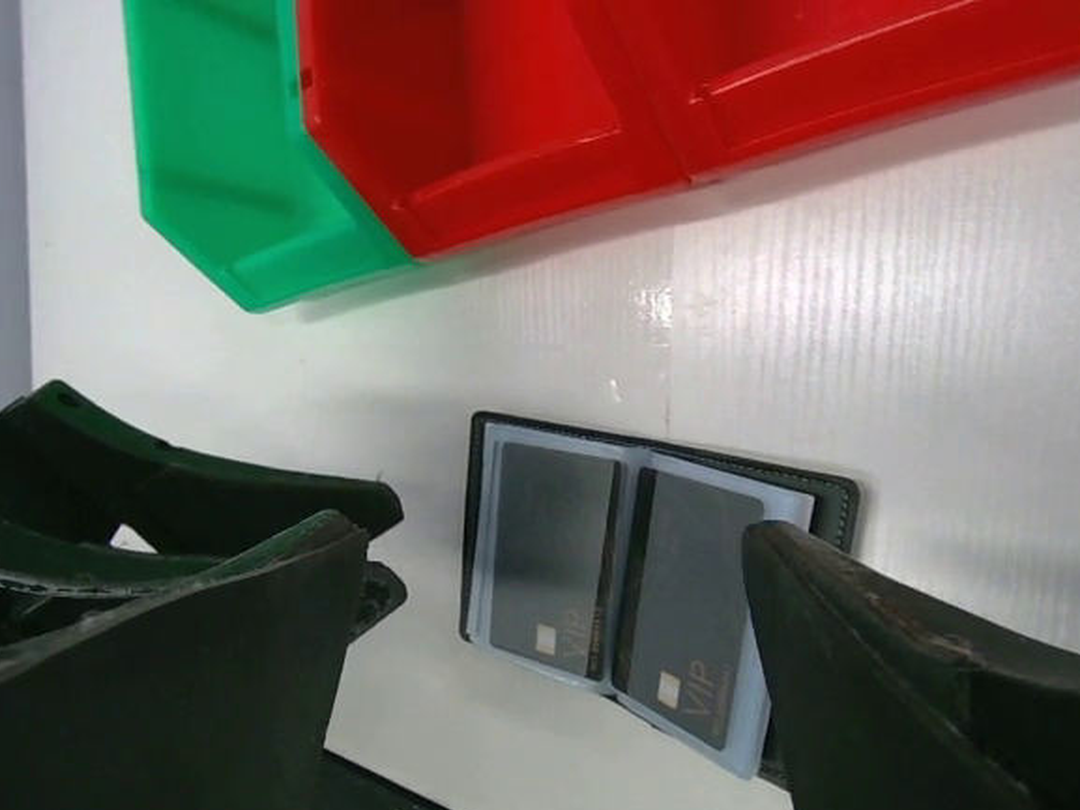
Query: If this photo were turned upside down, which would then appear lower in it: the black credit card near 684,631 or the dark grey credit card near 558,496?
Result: the dark grey credit card
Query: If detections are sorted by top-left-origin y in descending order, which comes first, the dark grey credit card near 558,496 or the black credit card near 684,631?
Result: the black credit card
